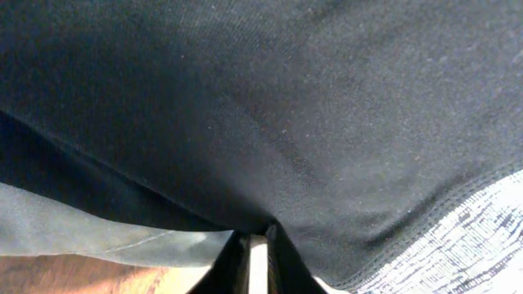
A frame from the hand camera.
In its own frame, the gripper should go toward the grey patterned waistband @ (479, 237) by 0.073 m right and 0.008 m up.
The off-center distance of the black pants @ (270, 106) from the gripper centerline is 0.003 m right.
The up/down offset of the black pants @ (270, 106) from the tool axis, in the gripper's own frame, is 0.052 m up.
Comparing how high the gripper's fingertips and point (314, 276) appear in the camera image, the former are higher.
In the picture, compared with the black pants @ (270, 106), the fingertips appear lower.
